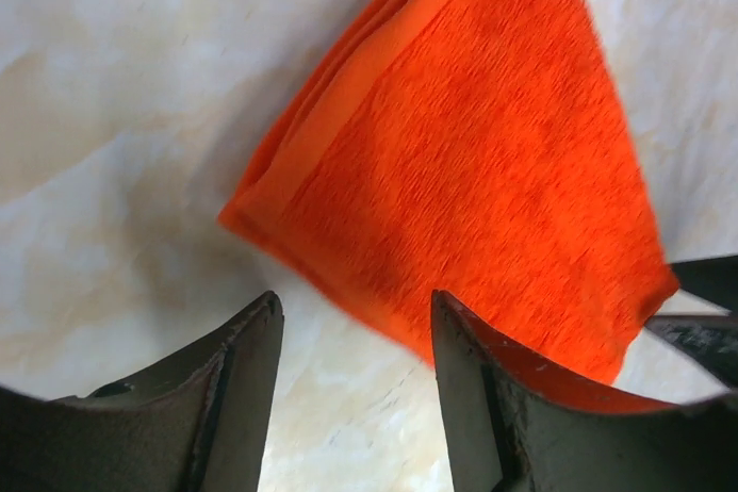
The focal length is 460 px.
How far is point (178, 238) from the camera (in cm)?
13.0
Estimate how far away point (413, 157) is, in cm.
16.1
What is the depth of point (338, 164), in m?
0.148
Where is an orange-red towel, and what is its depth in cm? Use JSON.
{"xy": [444, 176], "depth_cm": 17.0}
